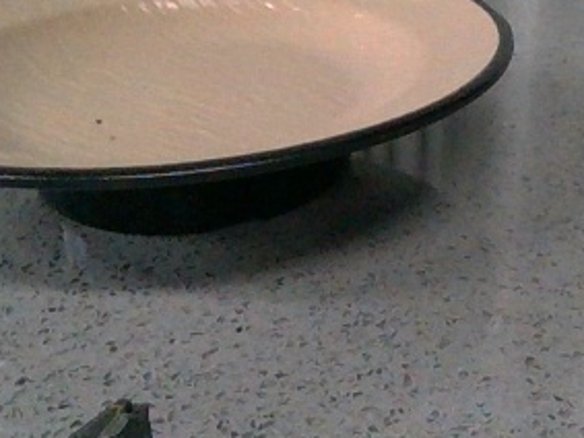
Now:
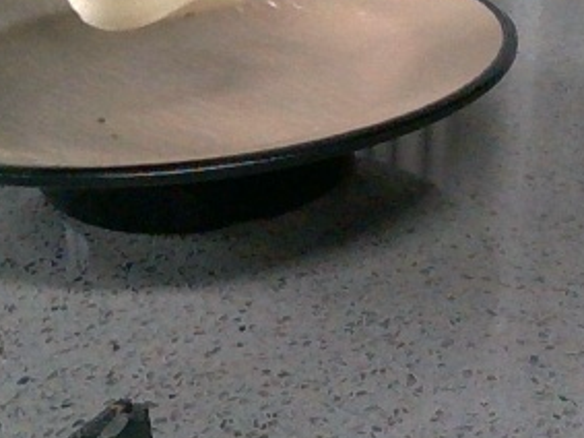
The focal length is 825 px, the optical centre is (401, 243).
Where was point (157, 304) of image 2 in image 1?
[155, 305]
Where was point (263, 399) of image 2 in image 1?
[259, 400]
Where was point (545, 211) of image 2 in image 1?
[541, 213]
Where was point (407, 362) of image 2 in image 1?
[403, 363]
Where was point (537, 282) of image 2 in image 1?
[533, 283]
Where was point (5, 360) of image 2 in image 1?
[2, 361]
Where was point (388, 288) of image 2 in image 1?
[385, 289]
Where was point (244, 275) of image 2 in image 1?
[241, 277]
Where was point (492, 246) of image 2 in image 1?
[488, 248]
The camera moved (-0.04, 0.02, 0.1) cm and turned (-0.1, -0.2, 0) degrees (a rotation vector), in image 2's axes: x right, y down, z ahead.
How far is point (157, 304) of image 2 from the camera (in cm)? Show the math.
Same point in image 1: (155, 305)
Lens distortion: small
Corrected for the turn = (155, 305) rotated by (0.1, 0.2, 0) degrees = (158, 303)
Shift in x = 158 - 157 = 1 px, too small to triangulate
Estimated depth ≈ 22.4 cm
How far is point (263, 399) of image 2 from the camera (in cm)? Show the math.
Same point in image 1: (259, 400)
Lens distortion: small
Corrected for the turn = (259, 400) rotated by (0.1, 0.2, 0) degrees = (262, 398)
Shift in x = 262 - 263 = -1 px, too small to triangulate
Estimated depth ≈ 19.1 cm
